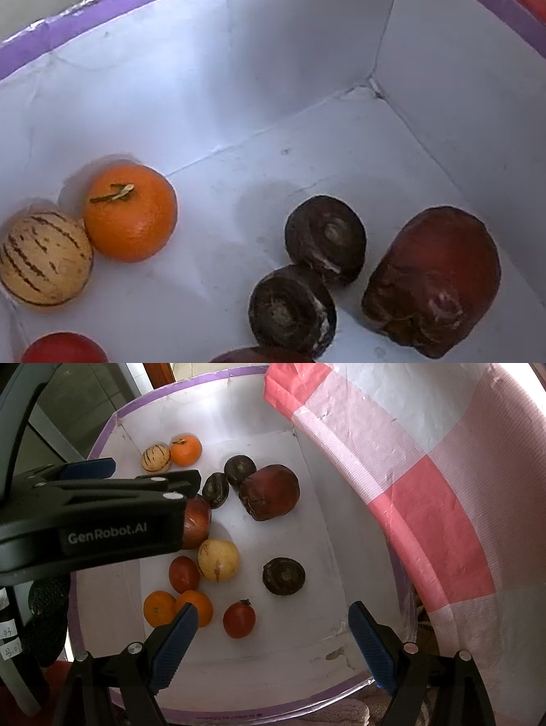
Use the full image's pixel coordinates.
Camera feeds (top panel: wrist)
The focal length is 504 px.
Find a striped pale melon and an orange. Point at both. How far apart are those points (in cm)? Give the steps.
Striped pale melon: at (44, 259), depth ~ 19.3 cm
Orange: at (131, 213), depth ~ 21.0 cm
Offset across the image ~ 3.9 cm
Depth offset = 21.0 - 19.3 = 1.7 cm
Distance = sqrt(offset across the image**2 + depth offset**2) = sqrt(3.9**2 + 1.7**2) = 4.3 cm
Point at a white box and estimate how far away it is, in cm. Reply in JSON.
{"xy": [146, 81], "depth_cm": 20.3}
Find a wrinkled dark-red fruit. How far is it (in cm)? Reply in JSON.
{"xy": [432, 280], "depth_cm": 19.1}
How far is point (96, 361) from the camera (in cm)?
19.4
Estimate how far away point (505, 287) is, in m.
0.24
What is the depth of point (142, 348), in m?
0.22
